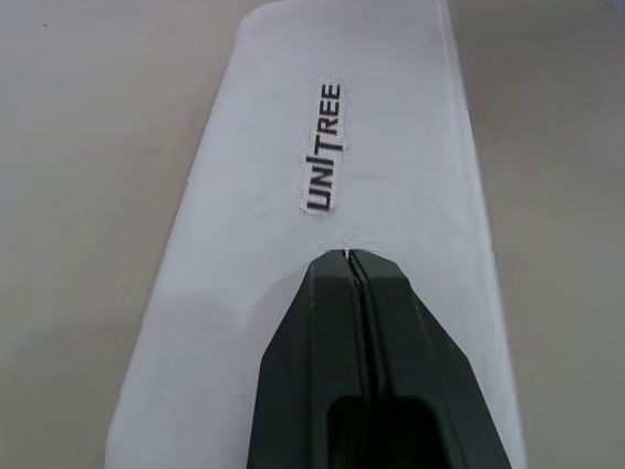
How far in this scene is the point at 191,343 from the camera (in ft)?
0.31

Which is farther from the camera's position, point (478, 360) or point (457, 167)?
point (457, 167)

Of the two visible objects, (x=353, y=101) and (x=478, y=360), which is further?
(x=353, y=101)

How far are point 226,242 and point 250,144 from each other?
3.4cm

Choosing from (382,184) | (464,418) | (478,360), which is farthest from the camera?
(382,184)

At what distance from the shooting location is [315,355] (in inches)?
2.41

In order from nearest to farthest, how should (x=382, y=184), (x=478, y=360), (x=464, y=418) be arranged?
(x=464, y=418)
(x=478, y=360)
(x=382, y=184)

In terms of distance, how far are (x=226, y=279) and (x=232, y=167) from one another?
0.04 metres

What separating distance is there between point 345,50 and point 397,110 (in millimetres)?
35

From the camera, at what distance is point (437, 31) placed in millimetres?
147

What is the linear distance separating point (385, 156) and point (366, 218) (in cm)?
2.1

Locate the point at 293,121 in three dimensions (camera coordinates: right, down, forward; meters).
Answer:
(-0.006, -0.034, 0.129)

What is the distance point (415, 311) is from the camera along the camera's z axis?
0.07 meters

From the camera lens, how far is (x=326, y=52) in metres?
0.14

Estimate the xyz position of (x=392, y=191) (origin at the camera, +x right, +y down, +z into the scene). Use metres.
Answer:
(0.020, -0.011, 0.110)

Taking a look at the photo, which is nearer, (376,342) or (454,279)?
(376,342)

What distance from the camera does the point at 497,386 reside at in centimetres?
8.3

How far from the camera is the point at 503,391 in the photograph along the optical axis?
0.08m

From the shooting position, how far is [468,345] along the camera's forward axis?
87 millimetres

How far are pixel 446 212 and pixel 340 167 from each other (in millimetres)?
30

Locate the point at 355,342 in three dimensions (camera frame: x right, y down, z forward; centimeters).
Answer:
(0.6, 1.6, 6.4)

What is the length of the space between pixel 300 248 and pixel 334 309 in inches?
1.48

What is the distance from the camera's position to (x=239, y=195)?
0.12m
